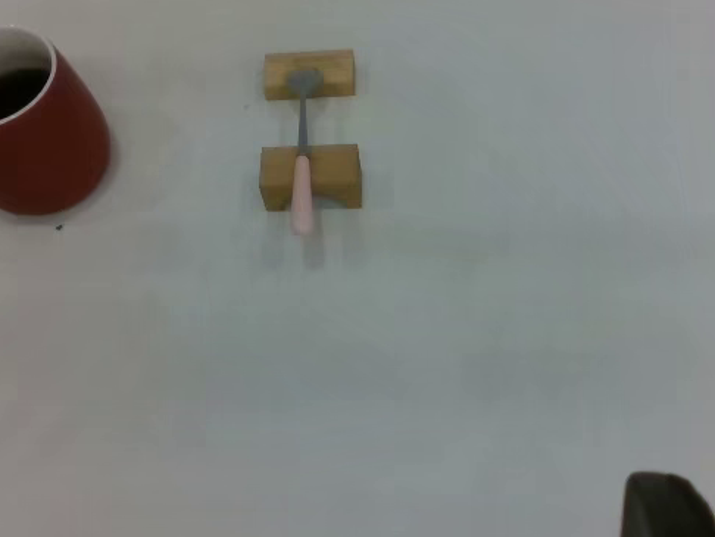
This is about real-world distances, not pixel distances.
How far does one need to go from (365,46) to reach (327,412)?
26.7 cm

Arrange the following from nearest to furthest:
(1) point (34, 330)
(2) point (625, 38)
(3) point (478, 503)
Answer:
(3) point (478, 503) < (1) point (34, 330) < (2) point (625, 38)

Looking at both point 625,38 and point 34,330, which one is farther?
point 625,38

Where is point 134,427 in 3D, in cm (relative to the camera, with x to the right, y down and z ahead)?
(-12.2, 8.8, 49.6)

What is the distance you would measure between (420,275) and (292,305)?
78 millimetres

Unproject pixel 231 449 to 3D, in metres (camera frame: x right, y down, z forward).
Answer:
(-0.068, 0.098, 0.486)

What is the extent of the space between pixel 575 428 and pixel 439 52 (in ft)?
0.91

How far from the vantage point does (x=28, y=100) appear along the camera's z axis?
54.8 cm

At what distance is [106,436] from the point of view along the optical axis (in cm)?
49.4

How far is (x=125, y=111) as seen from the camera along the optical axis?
23.80 inches

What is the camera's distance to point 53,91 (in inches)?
19.80

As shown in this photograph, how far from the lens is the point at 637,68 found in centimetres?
59.8

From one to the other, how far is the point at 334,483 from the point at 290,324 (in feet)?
0.32

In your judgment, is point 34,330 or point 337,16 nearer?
point 34,330

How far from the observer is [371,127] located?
1.927ft

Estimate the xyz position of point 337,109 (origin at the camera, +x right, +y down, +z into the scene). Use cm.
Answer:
(-1.3, -10.5, 59.6)

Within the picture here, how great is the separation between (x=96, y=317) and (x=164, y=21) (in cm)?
23.1

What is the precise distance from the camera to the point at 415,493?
0.47 metres

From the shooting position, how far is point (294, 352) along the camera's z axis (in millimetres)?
512

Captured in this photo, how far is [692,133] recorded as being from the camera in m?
0.57

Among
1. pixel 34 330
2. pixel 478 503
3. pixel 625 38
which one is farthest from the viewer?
pixel 625 38

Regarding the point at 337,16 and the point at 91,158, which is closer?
the point at 91,158

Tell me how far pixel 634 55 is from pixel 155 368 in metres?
0.37
